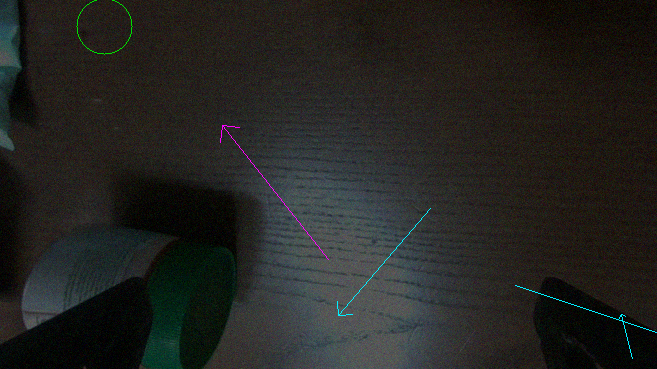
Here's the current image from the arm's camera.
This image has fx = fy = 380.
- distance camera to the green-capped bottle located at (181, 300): 17.9 centimetres.
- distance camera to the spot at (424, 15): 17.1 centimetres.
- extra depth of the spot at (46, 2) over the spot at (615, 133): 2.9 centimetres.
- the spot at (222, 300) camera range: 22.0 centimetres.
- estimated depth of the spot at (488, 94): 17.7 centimetres.
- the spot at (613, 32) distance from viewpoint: 15.9 centimetres.
